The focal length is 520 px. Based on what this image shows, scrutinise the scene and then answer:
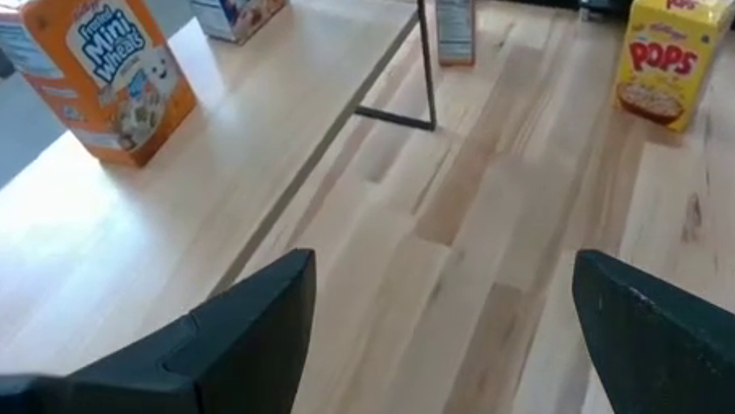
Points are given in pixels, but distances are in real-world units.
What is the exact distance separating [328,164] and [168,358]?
482 mm

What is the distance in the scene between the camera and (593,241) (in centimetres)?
43.2

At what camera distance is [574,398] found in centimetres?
36.2

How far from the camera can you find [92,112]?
1.067 feet

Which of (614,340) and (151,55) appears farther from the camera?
(151,55)

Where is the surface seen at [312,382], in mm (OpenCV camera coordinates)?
(-41, 133, 407)

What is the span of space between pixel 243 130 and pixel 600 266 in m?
0.31

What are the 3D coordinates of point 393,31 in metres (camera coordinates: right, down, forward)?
(0.021, -0.141, 0.415)

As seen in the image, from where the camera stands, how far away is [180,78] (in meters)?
0.38

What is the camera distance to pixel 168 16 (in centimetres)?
249.1

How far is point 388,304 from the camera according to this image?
43.3cm

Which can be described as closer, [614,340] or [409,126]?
[614,340]

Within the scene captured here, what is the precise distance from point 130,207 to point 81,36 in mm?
106

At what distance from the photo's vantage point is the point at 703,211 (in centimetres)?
42.9

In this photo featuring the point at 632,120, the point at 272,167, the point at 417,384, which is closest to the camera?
the point at 272,167

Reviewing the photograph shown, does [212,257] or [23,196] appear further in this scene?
[23,196]

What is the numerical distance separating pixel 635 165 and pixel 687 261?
105 millimetres

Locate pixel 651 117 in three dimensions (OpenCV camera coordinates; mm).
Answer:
(282, -89, 495)

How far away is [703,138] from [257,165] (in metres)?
0.41

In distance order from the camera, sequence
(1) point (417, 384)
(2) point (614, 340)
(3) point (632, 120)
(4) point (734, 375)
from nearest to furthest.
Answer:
(4) point (734, 375) < (2) point (614, 340) < (1) point (417, 384) < (3) point (632, 120)

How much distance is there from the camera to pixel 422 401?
0.38 meters

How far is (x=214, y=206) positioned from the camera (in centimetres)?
33.3

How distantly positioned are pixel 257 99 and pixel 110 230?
13.4 centimetres
